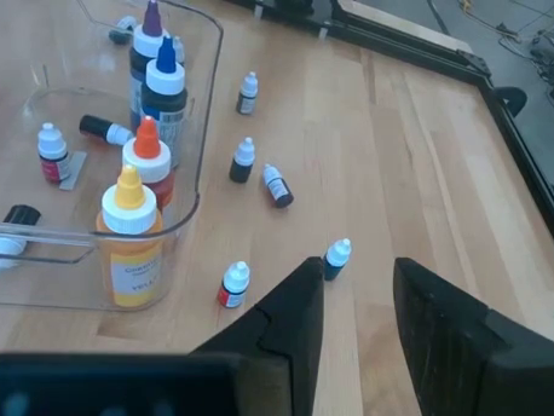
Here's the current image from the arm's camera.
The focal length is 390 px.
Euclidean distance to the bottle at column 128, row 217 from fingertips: 0.148 m
